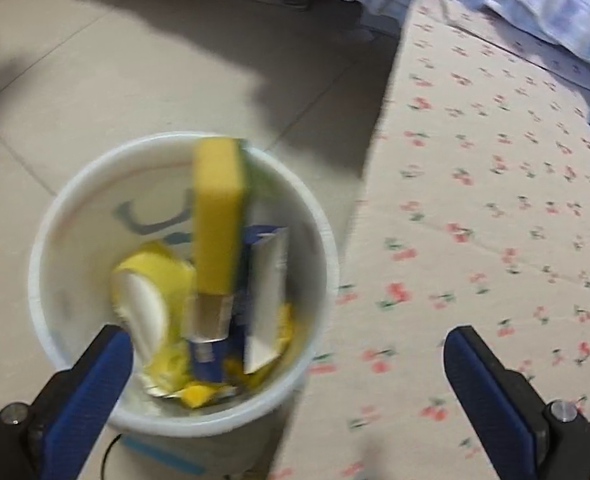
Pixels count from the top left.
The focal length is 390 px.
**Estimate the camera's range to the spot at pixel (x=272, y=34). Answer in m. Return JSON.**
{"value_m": 0.761}

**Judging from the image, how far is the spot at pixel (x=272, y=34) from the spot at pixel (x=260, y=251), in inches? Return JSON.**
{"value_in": 26.8}

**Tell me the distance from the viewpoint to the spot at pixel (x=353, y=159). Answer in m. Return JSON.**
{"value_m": 0.641}

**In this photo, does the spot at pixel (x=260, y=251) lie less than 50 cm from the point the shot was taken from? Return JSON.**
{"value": true}

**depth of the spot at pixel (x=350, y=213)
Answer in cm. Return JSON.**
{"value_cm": 59.6}

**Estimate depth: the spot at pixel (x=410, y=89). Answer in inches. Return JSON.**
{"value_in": 11.2}

